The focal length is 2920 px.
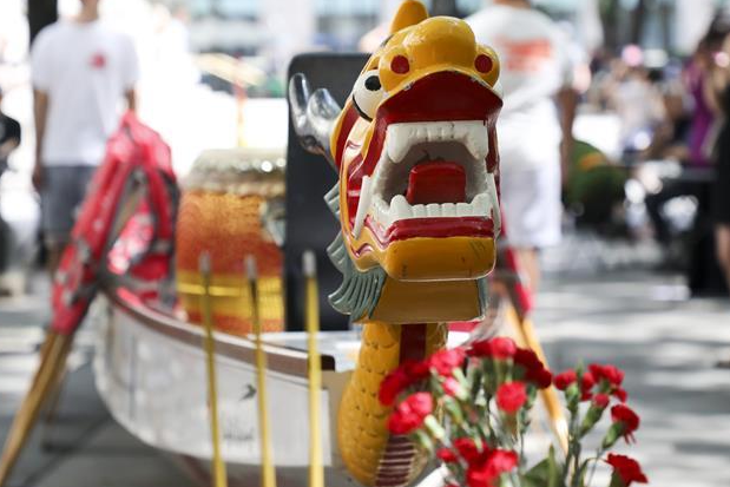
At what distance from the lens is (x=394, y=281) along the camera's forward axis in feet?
20.3

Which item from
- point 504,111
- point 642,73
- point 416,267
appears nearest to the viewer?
point 416,267

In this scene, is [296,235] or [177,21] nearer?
[296,235]

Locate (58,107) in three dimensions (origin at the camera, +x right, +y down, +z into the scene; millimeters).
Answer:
(-1682, -744, 16029)

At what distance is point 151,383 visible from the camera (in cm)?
960

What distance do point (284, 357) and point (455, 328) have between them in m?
1.18

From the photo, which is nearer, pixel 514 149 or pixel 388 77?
pixel 388 77

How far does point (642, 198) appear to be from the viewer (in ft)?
93.9

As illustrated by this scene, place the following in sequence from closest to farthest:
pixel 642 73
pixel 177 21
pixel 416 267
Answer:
pixel 416 267 → pixel 177 21 → pixel 642 73

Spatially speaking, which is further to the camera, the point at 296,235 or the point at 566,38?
the point at 566,38

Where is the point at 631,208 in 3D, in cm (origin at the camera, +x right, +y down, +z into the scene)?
(262, -35, 2866)

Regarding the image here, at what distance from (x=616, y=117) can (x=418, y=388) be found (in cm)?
3478

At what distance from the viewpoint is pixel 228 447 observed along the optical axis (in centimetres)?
854

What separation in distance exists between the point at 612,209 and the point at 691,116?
5.22 feet

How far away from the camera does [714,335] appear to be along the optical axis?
19.3 meters

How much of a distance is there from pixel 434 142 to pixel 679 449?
25.3 feet

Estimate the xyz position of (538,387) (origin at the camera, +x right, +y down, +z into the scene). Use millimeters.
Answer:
(368, 306, 6192)

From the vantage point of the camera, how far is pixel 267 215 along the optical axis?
10047 mm

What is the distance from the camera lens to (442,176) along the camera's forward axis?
19.4 ft

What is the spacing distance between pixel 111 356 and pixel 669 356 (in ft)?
24.9

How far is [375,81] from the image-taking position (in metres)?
6.19

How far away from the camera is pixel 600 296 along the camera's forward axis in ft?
75.0

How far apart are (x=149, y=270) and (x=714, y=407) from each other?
4.48 m
